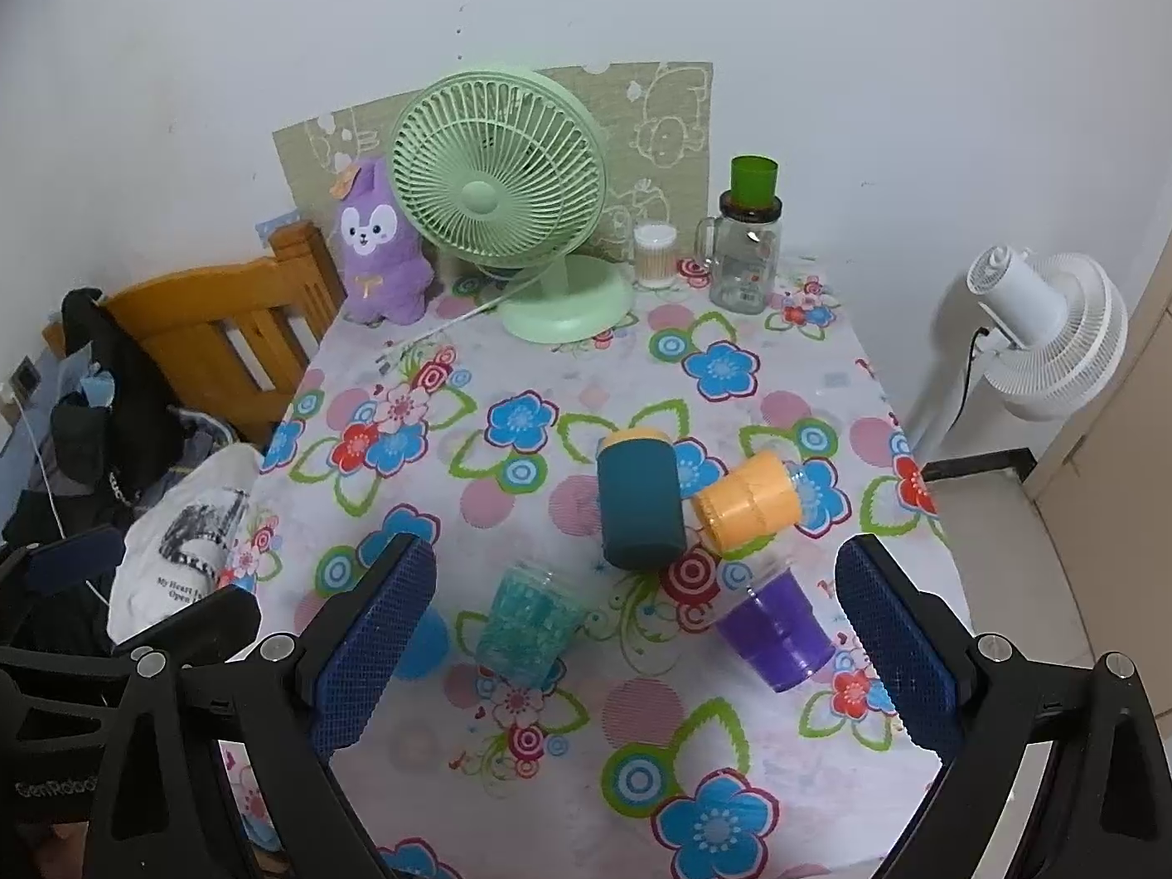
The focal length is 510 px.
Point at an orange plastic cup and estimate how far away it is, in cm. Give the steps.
Position in the image: (745, 501)
Endpoints: (699, 525), (793, 481)
Apparent size = √((793 - 699)² + (525 - 481)²) = 104 px
True size ≈ 7.9 cm
Distance from the camera = focal length · true size / apparent size = 510 · 7.9 / 104 = 38.7 cm
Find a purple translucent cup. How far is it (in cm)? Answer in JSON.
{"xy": [774, 629], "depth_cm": 30.0}
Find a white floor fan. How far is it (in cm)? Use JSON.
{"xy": [1043, 334], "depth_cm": 57.8}
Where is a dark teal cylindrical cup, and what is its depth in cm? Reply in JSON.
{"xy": [639, 501], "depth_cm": 38.3}
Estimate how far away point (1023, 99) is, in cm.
50.6
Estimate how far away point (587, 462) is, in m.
0.47
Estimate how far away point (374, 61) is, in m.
0.47
